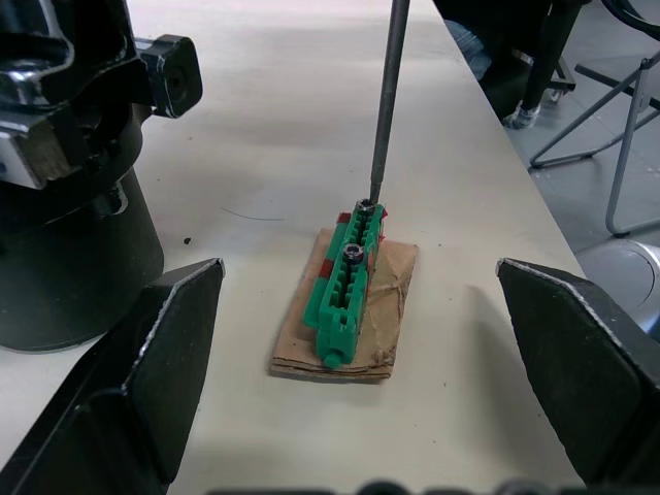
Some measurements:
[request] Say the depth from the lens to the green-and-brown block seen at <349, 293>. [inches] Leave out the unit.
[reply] 3.8
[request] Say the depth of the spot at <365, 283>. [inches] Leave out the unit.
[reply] 3.8
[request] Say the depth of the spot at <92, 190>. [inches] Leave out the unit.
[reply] 2.9
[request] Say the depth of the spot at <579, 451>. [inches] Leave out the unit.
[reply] 2.7
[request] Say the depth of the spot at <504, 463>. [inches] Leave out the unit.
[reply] 3.2
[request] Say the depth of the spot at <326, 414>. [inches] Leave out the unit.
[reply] 3.5
